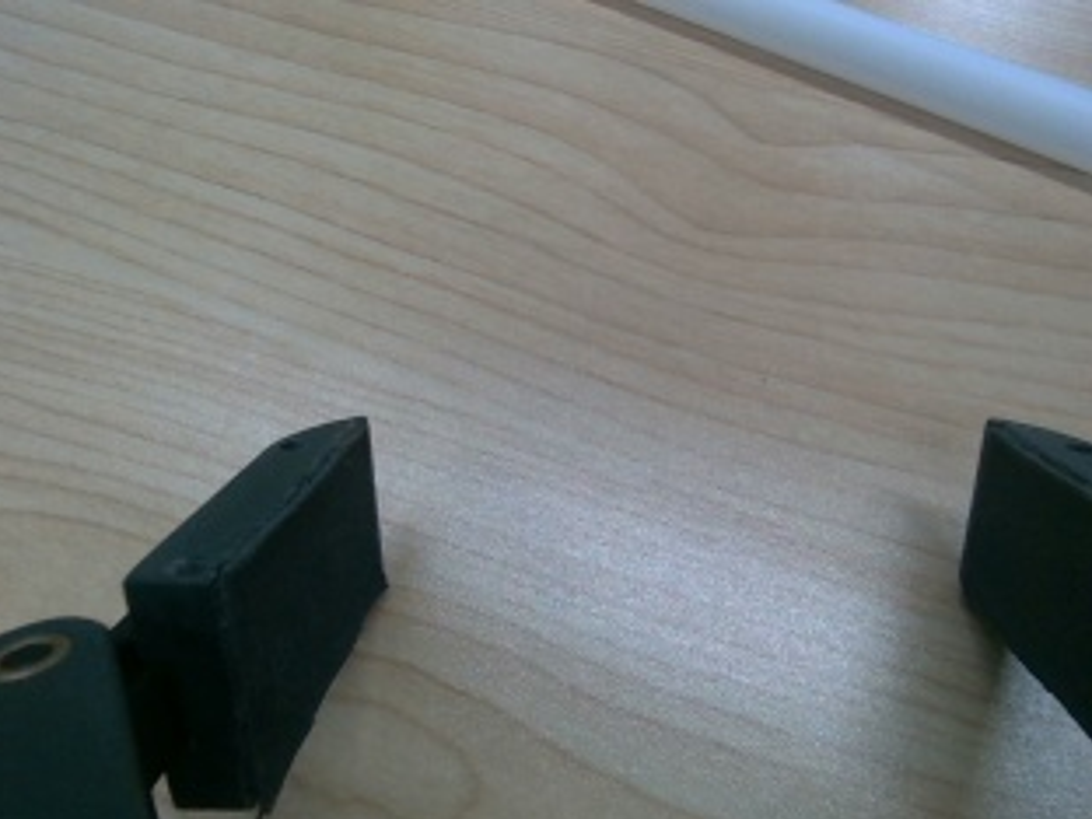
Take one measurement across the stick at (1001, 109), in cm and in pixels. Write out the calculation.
Physical size ≈ 1.4 cm
Edge pixels: (992, 136), (1018, 67)
Size in the image = sqrt((1018 - 992)^2 + (136 - 67)^2) = 74 px
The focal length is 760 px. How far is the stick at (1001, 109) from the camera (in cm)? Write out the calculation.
Depth = focal length * physical size / size in the image = 760 * 1.4 / 74 = 14.4 cm
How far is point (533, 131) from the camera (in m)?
0.144
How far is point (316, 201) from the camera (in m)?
0.136
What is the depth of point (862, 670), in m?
0.097
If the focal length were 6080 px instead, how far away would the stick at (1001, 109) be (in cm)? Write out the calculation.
Depth = focal length * physical size / size in the image = 6080 * 1.4 / 74 = 115.0 cm
